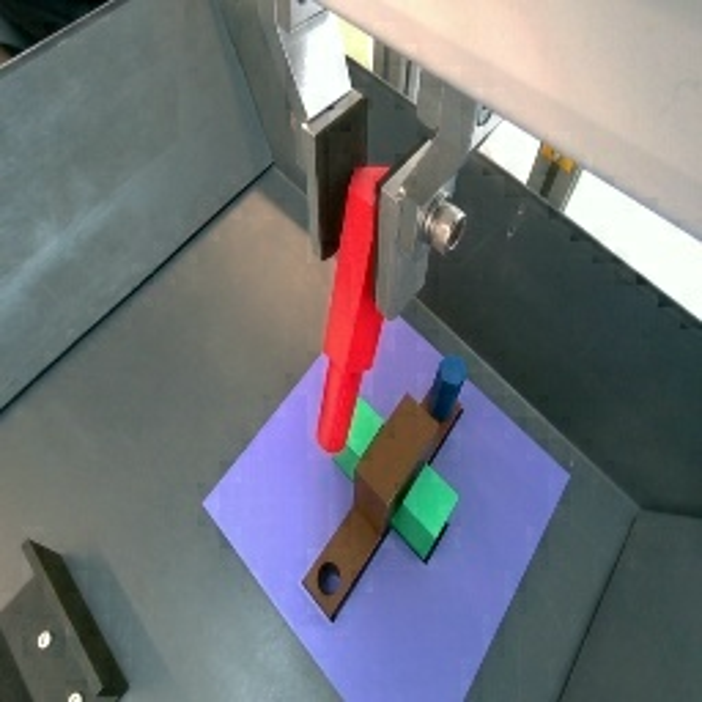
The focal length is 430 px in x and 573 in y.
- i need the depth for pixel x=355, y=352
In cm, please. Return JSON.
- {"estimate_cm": 17.2}
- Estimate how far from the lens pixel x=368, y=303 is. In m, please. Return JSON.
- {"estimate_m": 0.159}
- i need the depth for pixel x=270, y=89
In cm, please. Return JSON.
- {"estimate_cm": 55.0}
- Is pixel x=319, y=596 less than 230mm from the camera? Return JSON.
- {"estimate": false}
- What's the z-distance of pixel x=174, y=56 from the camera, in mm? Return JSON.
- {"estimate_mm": 527}
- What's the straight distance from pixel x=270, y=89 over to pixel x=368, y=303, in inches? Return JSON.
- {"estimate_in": 18.5}
